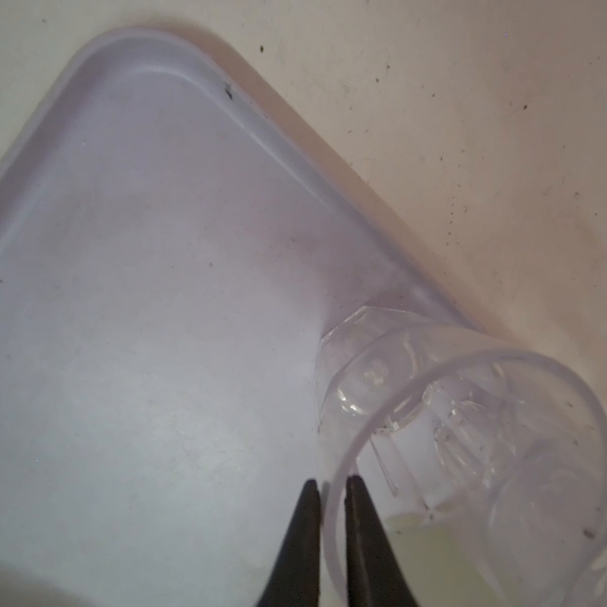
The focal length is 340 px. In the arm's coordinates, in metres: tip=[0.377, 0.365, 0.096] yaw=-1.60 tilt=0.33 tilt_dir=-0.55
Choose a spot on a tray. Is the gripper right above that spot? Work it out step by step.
Tray: pixel (99, 252)
Going straight down, the gripper lands at: (298, 382)
Offset right in the picture: about -0.082 m
Offset up in the picture: about 0.060 m
Picture right, in the arm's axes = (cos(yaw), sin(yaw)) = (cos(-1.60), sin(-1.60)) = (-0.029, -1.000)
Picture up, in the arm's axes = (-sin(yaw), cos(yaw)) = (1.000, -0.029)
Move = offset right * picture right + offset up * picture up = -0.082 * (-0.029, -1.000) + 0.060 * (1.000, -0.029) = (0.062, 0.080) m
Goal = tip + move = (0.377, 0.365) + (0.062, 0.080) = (0.439, 0.445) m
Distance to move = sqrt(0.062^2 + 0.080^2) = 0.101 m
Lined up (within 0.02 m)? 0.101 >= 0.02, so no
